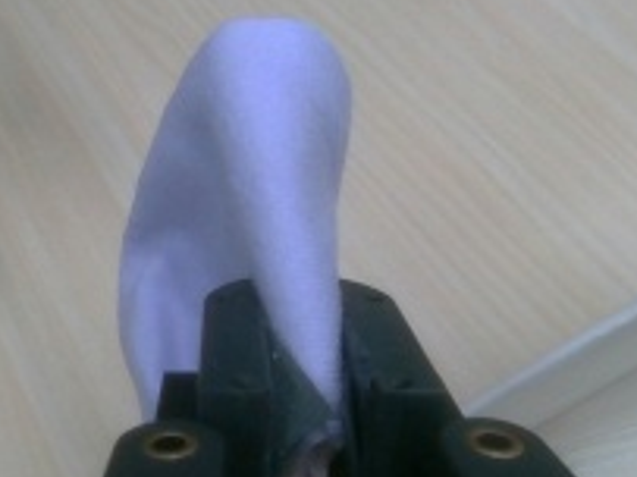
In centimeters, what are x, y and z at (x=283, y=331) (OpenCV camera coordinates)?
(-0.5, 1.2, 8.8)

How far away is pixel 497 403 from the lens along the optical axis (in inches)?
7.82

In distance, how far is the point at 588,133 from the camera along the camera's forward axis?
0.384 m

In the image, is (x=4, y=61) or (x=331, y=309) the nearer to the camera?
(x=331, y=309)

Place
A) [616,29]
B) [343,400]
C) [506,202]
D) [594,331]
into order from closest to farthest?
[343,400] → [594,331] → [506,202] → [616,29]

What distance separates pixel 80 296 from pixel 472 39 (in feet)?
0.884

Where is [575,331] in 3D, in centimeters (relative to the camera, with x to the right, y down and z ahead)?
(11.2, 4.2, 31.6)

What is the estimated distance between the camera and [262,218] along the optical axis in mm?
93

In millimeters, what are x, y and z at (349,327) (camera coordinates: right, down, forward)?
(4, 12, 90)

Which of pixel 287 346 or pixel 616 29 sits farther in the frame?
pixel 616 29

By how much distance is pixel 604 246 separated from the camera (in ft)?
1.127

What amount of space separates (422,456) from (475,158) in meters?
0.311

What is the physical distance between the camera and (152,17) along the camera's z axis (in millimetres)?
417

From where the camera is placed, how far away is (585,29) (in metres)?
0.429

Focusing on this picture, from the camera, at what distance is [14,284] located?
0.307 meters

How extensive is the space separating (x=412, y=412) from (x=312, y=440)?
0.045 ft

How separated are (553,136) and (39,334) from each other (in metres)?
0.280

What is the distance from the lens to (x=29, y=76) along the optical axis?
38.3 centimetres

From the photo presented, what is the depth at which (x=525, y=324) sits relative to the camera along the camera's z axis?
1.036ft

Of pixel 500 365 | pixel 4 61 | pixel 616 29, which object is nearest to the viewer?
pixel 500 365

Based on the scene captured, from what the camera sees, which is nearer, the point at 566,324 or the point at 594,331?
the point at 594,331

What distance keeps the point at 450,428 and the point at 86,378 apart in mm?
245
